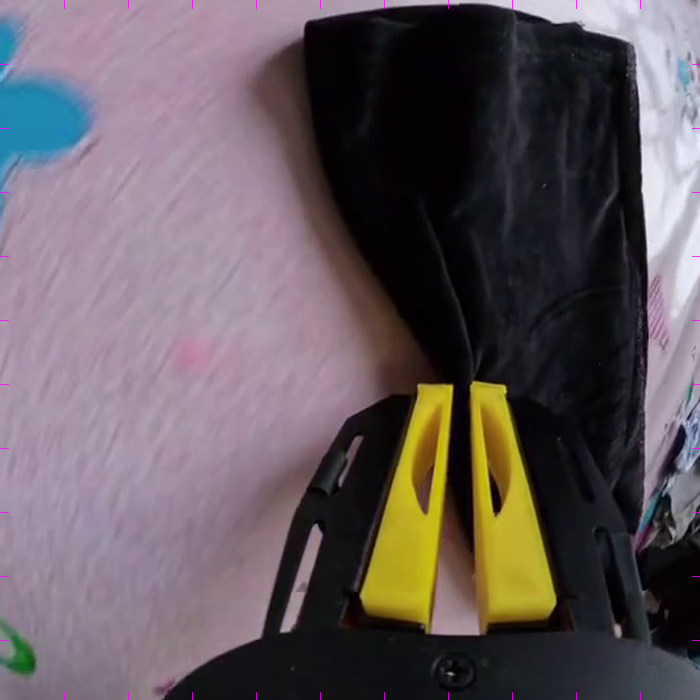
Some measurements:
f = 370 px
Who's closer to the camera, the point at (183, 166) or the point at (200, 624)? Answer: The point at (183, 166).
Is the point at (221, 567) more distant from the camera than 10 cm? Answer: Yes.
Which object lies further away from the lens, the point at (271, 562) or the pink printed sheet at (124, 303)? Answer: The point at (271, 562).
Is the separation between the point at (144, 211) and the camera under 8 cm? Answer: No.
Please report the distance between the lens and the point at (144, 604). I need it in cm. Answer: 15.2 cm.
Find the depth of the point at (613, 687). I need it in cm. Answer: 2.9 cm.
